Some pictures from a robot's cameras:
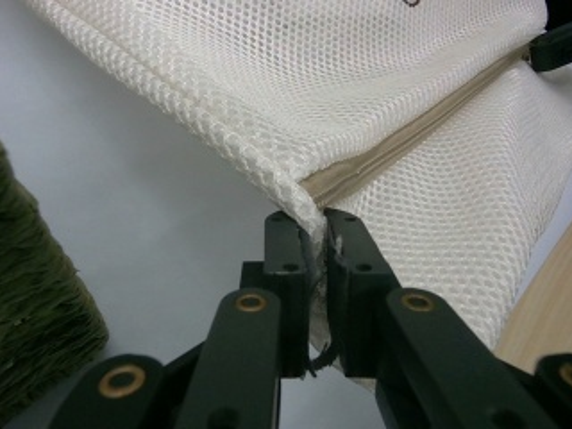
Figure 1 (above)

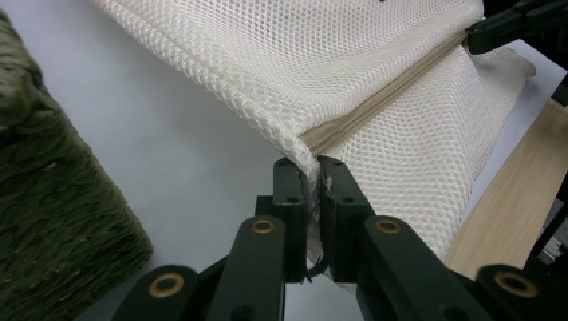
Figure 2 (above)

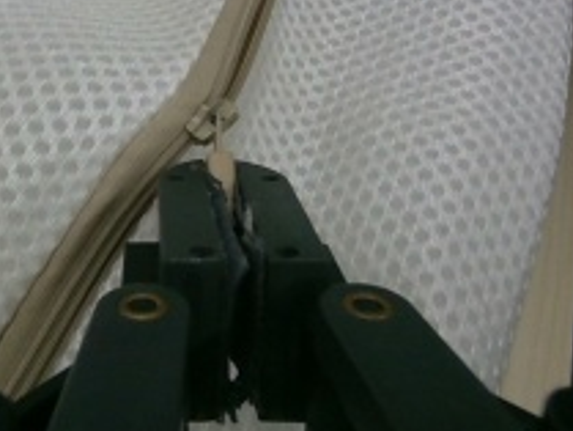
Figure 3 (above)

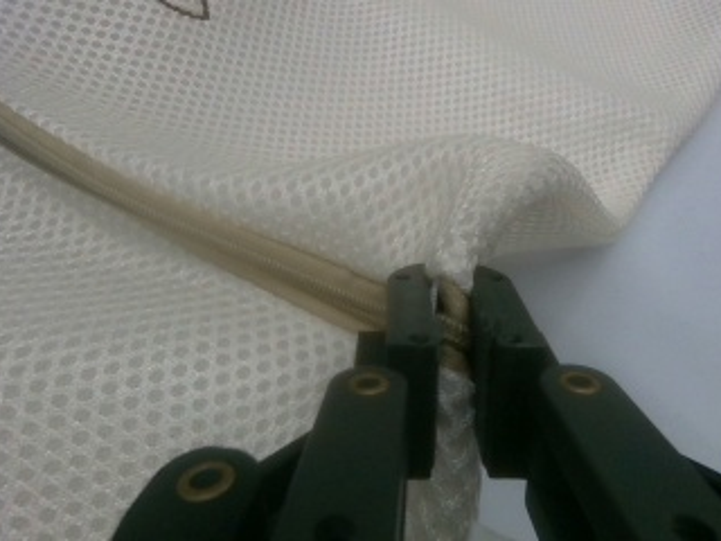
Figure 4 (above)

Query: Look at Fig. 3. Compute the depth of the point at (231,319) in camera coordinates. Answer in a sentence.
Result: The point at (231,319) lies at roughly 83 millimetres from the camera.
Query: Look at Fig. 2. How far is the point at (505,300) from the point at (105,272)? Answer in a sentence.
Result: A straight line from the point at (505,300) to the point at (105,272) would be 134 millimetres long.
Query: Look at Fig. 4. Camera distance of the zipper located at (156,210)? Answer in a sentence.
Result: The distance from the camera to the zipper located at (156,210) is 151 millimetres.
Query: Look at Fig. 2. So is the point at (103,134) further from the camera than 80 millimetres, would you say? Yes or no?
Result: yes
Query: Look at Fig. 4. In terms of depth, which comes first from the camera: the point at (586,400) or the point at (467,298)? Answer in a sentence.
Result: Comparing how far the point at (586,400) and the point at (467,298) are from the camera, the nearer is the point at (586,400).
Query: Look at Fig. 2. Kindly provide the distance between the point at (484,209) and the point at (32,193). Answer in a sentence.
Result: Going straight from the point at (484,209) to the point at (32,193) covers 288 millimetres.
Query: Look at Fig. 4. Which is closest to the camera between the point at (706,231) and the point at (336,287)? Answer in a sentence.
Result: Looking at the point at (706,231) and the point at (336,287), the camera sits closer to the point at (336,287).
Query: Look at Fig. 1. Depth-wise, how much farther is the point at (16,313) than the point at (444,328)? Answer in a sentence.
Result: Along the viewing axis, the point at (16,313) lies beyond the point at (444,328) by 26 millimetres.
